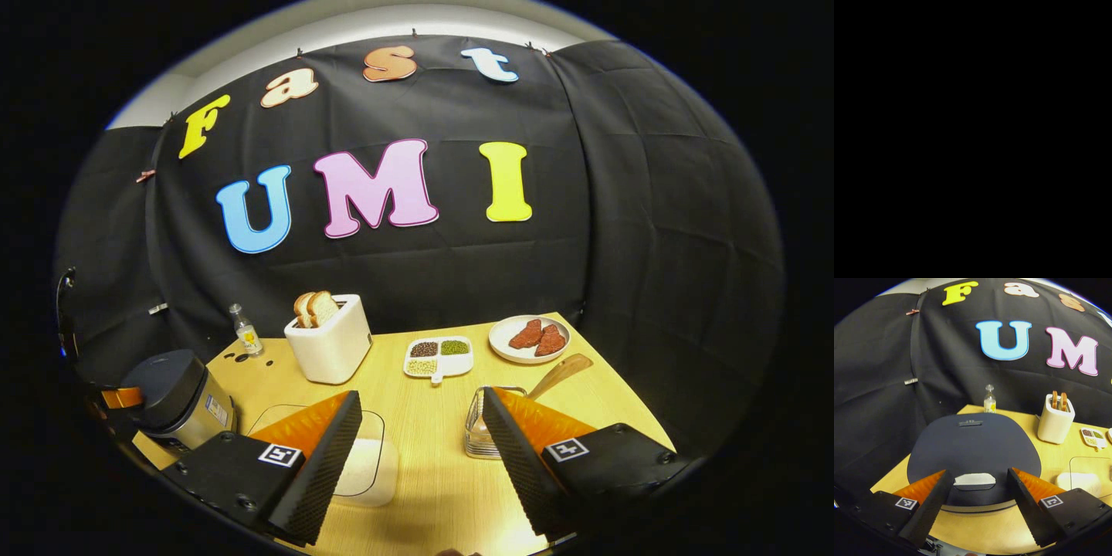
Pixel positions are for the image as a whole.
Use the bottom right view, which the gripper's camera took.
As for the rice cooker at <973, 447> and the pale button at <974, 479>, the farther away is the rice cooker.
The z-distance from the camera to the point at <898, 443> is 784 mm.
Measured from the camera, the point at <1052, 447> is 412 mm away.
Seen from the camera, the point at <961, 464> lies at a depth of 171 mm.
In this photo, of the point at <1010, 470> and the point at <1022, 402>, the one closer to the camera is the point at <1010, 470>.
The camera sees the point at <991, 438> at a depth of 220 mm.
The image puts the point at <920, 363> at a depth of 812 mm.
